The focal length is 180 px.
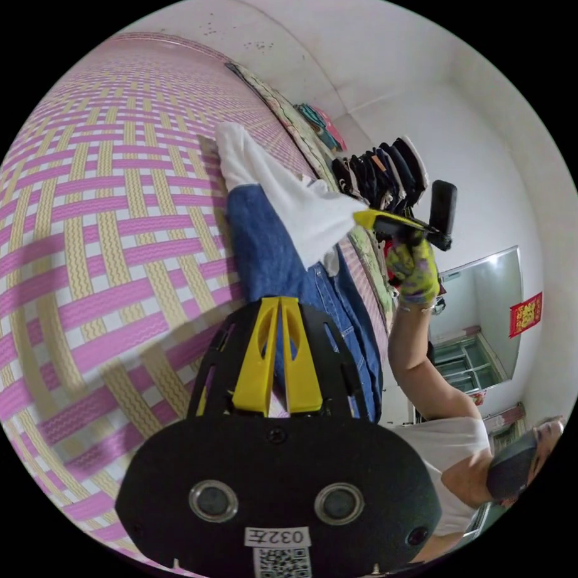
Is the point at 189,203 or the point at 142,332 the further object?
the point at 189,203

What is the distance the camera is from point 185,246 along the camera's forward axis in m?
0.14

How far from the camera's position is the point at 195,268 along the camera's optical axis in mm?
147

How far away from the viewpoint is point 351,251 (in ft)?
2.24

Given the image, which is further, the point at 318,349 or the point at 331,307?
the point at 331,307

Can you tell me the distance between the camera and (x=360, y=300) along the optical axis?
0.43m

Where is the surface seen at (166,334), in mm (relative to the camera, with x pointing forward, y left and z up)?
(110, 91, -32)

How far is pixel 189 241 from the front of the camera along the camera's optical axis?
15.0cm

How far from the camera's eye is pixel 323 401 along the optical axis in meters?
0.06

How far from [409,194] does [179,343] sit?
1.14 m

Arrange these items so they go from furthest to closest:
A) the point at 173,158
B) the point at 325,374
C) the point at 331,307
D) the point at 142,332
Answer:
1. the point at 331,307
2. the point at 173,158
3. the point at 142,332
4. the point at 325,374

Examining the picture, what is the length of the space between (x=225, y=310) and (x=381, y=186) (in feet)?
3.13

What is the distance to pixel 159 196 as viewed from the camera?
0.437ft

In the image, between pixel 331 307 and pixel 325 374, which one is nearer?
pixel 325 374

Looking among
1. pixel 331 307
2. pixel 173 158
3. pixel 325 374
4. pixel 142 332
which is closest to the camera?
pixel 325 374

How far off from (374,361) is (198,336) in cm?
44.3

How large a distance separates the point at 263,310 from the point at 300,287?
0.15 metres

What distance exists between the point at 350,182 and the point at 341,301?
0.68 meters

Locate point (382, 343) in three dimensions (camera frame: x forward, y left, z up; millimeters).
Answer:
(647, -386, -220)

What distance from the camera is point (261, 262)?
0.585ft

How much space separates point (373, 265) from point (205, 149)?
768mm

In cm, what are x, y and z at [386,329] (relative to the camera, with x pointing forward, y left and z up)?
(75.0, -46.2, -18.8)

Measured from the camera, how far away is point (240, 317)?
0.329 feet
